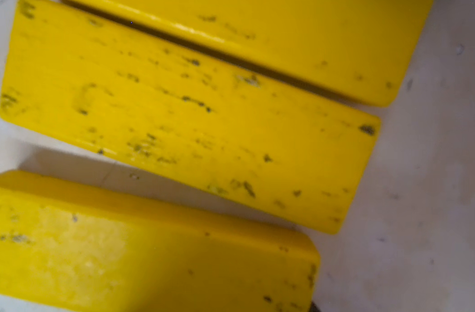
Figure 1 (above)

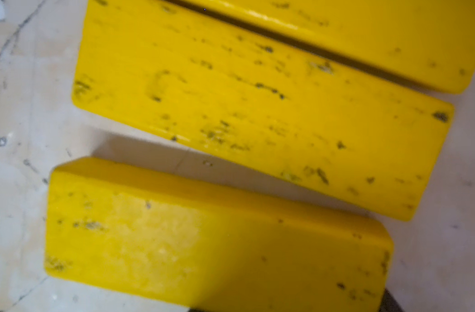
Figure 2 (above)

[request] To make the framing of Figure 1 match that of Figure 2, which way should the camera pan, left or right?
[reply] left
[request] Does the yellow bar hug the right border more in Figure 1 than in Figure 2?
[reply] no
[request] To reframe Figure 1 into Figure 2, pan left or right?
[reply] left
